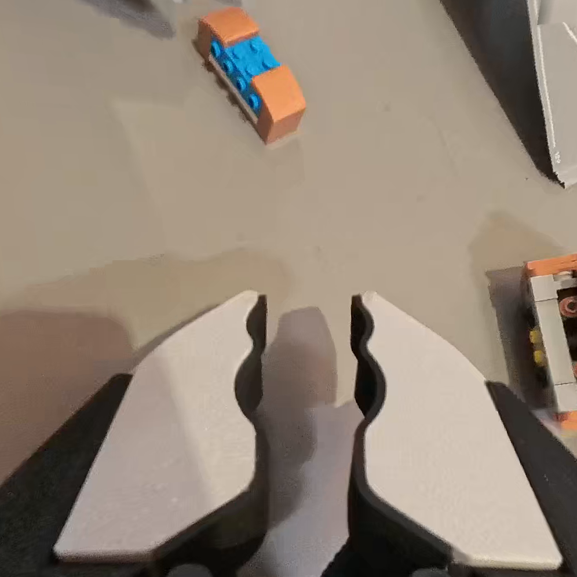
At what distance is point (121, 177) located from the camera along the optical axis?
173mm

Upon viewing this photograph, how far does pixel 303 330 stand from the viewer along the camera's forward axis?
17.1cm

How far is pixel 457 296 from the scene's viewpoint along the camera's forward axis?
0.19 m

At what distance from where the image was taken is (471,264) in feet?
0.65

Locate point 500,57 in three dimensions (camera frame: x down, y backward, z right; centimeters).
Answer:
(-11.3, -23.8, 10.7)

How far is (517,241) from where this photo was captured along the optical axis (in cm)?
20.7

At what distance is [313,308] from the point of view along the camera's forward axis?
175 millimetres

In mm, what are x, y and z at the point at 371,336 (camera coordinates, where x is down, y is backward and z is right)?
(12, -107, 20)

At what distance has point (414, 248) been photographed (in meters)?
0.19

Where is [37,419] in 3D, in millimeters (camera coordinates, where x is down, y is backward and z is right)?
(41, -143, -76)

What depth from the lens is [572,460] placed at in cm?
7.4

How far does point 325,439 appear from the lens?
0.16 meters
